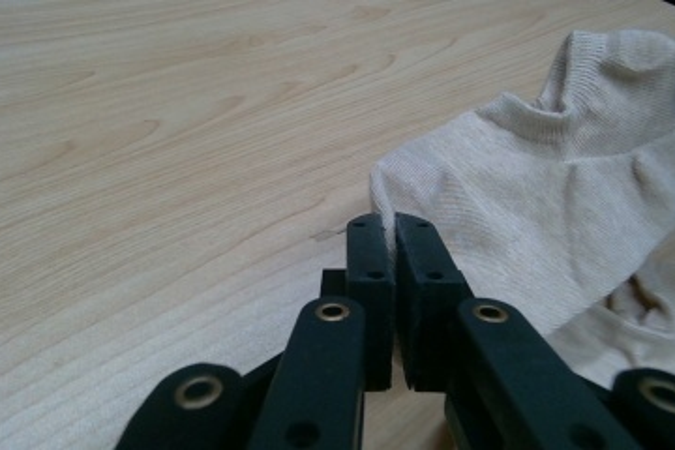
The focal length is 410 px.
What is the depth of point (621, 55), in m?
0.14
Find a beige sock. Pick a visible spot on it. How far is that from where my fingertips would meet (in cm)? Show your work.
Where the fingertips would meet: pixel (381, 252), depth ≈ 11.4 cm
Beige sock: pixel (552, 182), depth ≈ 14.8 cm
Ahead = object depth - fingertip depth = 14.8 - 11.4 = 3.4 cm
Right of the fingertips ≈ 6.5 cm
Down from the fingertips ≈ -2.3 cm
Distance = √(ahead² + right² + down²) = √(3.4² + 6.5² + (-2.3)²) = 7.7 cm
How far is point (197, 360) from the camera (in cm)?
14.4
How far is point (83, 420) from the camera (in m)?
0.13
